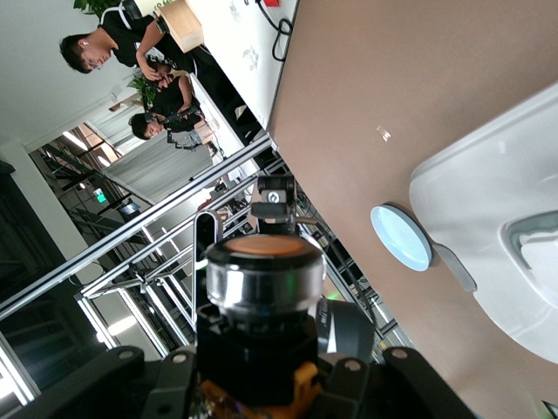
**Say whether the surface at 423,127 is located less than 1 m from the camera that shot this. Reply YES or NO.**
YES.

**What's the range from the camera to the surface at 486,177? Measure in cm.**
The surface at 486,177 sits about 25.9 cm away.

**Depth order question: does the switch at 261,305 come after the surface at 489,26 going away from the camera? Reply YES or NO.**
NO.

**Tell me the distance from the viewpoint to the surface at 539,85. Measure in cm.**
It's 34.2 cm away.

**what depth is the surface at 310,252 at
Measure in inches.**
Roughly 4.5 in.

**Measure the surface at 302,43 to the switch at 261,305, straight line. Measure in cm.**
The distance is about 69.1 cm.

